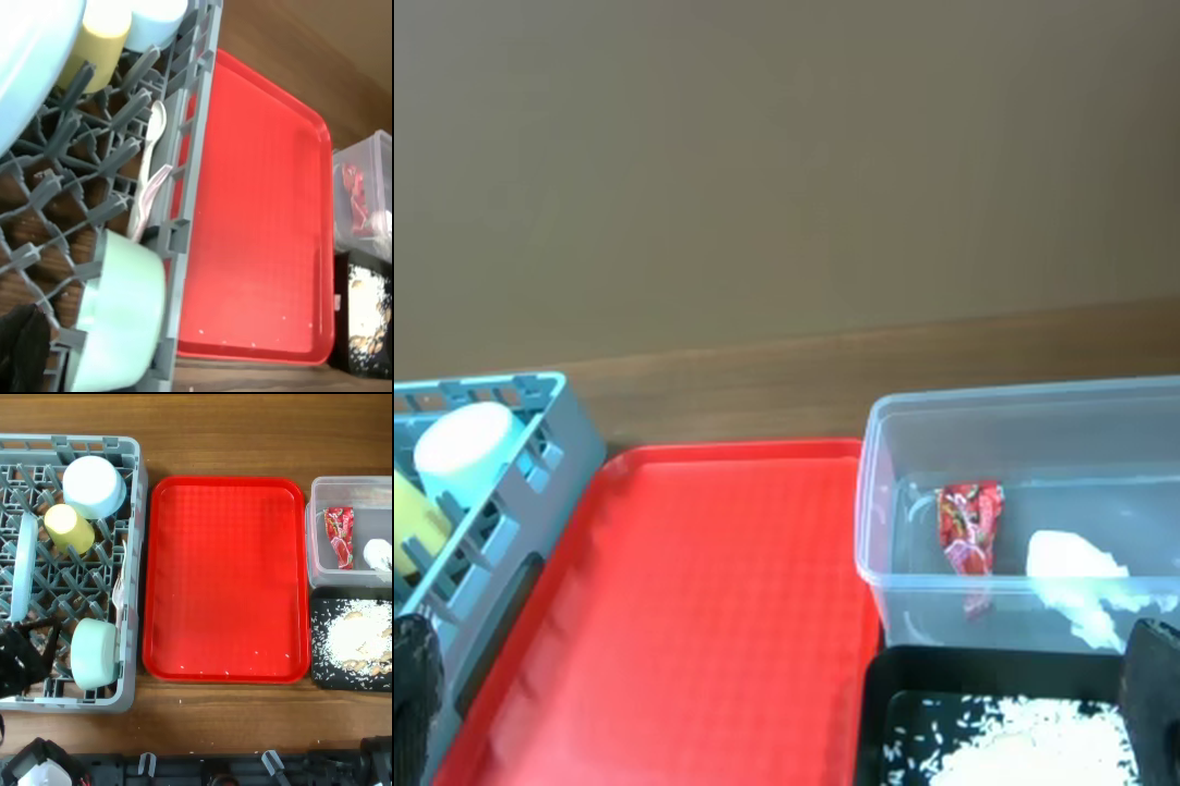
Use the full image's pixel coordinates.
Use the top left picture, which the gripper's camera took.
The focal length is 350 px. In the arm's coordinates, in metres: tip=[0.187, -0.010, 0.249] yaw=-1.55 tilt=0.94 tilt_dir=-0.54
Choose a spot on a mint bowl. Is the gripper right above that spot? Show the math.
Mint bowl: at (124, 316)
Where the gripper would land: (32, 307)
Gap right in the picture ~ 0.036 m
Gap up in the picture ~ -0.004 m
Picture right, in the arm's axes = (cos(yaw), sin(yaw)) = (cos(-1.55), sin(-1.55)) = (0.021, -1.000)
Picture up, in the arm's axes = (-sin(yaw), cos(yaw)) = (1.000, 0.021)
Move = gap right * picture right + gap up * picture up = 0.036 * (0.021, -1.000) + (-0.004) * (1.000, 0.021) = (-0.003, -0.036) m
New position = tip + move = (0.187, -0.010) + (-0.003, -0.036) = (0.184, -0.046) m
Distance to move = sqrt((-0.003)**2 + (-0.036)**2) = 0.036 m
Lined up (within 0.02 m)? 0.036 >= 0.02, so no
